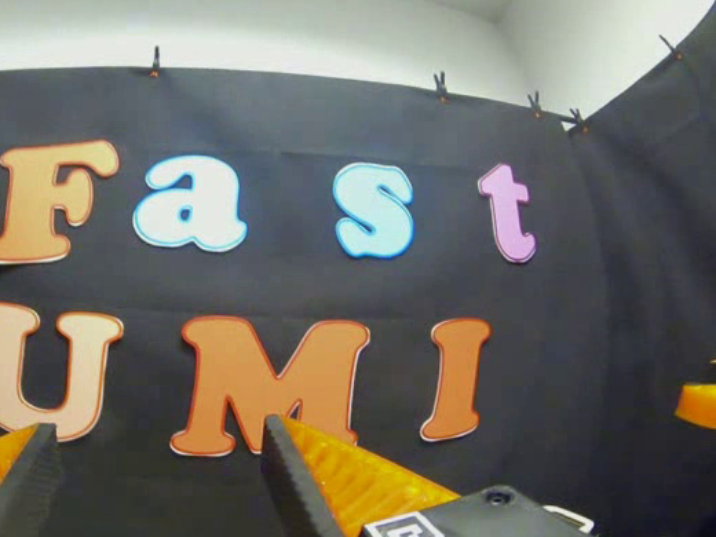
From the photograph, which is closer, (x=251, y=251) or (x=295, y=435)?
(x=295, y=435)

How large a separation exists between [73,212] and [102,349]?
302 mm

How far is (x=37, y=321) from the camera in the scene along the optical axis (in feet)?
1.987

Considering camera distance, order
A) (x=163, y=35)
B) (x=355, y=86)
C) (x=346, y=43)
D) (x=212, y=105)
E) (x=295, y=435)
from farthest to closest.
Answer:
(x=346, y=43), (x=163, y=35), (x=355, y=86), (x=212, y=105), (x=295, y=435)

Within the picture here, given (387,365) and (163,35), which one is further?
(163,35)

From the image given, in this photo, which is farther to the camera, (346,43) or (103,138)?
(346,43)

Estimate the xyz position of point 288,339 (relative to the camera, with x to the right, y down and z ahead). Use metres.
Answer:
(-0.115, 0.139, 0.750)

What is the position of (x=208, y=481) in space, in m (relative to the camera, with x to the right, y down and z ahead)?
(-0.216, 0.437, 0.670)

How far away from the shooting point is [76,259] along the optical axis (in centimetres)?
65.5

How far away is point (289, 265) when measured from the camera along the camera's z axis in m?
0.783

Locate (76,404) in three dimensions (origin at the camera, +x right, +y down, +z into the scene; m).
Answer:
(-0.452, 0.287, 0.607)

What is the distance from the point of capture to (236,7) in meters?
1.583

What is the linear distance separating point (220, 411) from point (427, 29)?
2.128 m

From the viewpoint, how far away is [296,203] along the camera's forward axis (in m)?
0.822

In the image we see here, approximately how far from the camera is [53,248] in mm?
641

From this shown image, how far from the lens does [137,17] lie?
55.11 inches

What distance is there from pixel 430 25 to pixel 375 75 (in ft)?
3.960

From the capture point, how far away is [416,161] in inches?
37.06

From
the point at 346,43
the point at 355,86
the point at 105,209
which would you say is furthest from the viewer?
the point at 346,43

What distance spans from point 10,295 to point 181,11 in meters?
1.610

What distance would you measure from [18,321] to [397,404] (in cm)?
72.3

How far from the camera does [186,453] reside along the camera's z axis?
2.164ft

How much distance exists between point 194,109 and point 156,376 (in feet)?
2.064
